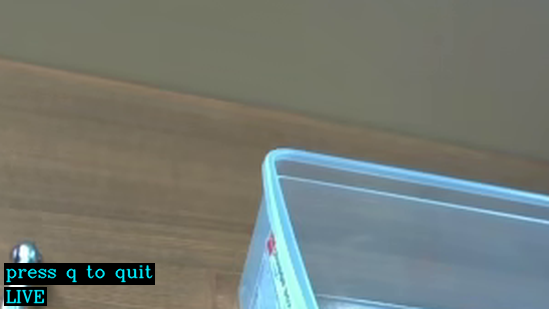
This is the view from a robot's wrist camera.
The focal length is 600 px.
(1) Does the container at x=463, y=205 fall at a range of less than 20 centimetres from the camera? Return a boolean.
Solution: false
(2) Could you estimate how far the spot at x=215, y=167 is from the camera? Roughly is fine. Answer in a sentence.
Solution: Measured from the camera, the spot at x=215, y=167 is 50 centimetres away.
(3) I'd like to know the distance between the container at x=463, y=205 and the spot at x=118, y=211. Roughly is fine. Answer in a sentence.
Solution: A straight line from the container at x=463, y=205 to the spot at x=118, y=211 would be 22 centimetres long.
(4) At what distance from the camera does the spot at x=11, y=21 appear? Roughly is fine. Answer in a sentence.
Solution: The spot at x=11, y=21 appears at a camera distance of 55 centimetres.
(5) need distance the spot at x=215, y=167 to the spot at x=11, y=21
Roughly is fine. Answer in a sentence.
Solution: distance from the spot at x=215, y=167 to the spot at x=11, y=21 is roughly 25 centimetres
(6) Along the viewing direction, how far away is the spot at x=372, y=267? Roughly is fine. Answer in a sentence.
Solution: Judging by eye, the spot at x=372, y=267 is 38 centimetres from the camera.
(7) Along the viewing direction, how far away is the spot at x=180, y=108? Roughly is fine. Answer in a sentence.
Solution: The camera is separated from the spot at x=180, y=108 by 58 centimetres.
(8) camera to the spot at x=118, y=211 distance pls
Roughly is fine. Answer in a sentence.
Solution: Along the camera's viewing axis, the spot at x=118, y=211 is 41 centimetres out.
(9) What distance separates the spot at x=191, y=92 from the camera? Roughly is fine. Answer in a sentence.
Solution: From the viewpoint of this photo, the spot at x=191, y=92 is 62 centimetres away.
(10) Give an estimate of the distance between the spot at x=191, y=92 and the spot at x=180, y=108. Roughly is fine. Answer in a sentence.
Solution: The direct distance between the spot at x=191, y=92 and the spot at x=180, y=108 works out to 5 centimetres.
